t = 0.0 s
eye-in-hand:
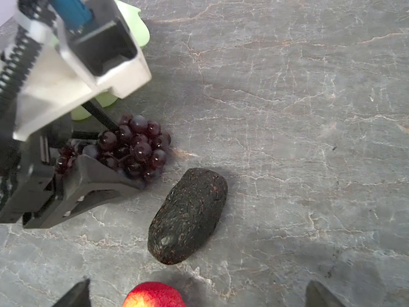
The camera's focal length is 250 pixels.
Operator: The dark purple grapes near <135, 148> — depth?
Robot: about 0.246 m
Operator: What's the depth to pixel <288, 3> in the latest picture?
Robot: about 0.393 m
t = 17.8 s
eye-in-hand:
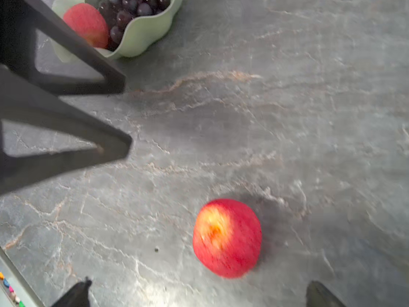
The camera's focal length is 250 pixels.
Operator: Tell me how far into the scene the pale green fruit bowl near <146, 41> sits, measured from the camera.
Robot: about 0.312 m
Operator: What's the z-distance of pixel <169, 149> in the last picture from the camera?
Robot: about 0.268 m
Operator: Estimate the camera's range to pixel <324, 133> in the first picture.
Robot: about 0.267 m
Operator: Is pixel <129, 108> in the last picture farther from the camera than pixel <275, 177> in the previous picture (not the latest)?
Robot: yes
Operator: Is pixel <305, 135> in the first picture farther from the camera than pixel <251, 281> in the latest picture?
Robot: yes
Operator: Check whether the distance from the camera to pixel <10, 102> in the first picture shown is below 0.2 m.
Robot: yes
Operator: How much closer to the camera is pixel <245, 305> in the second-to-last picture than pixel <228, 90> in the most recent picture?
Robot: 0.066 m
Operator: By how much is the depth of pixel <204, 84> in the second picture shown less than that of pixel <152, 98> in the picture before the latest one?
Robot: 0.060 m
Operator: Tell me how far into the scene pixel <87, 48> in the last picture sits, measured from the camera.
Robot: about 0.158 m
